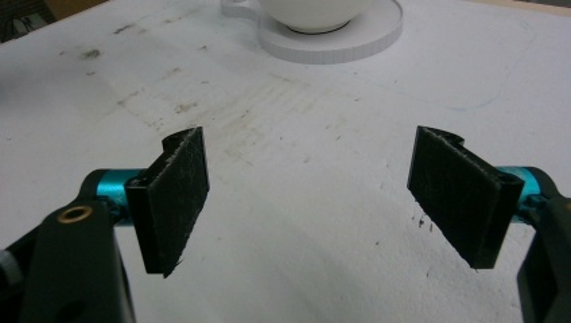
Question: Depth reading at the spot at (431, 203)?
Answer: 9.9 cm

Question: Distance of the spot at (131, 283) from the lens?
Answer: 16.7 cm

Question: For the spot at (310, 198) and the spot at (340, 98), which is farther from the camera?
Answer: the spot at (340, 98)

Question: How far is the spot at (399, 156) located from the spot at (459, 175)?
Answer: 12.2 cm

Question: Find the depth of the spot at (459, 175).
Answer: 8.4 cm

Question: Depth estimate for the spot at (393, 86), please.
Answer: 25.5 cm

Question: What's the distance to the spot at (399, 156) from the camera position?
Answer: 20.3 cm

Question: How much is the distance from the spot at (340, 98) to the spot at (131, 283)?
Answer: 20.3 cm

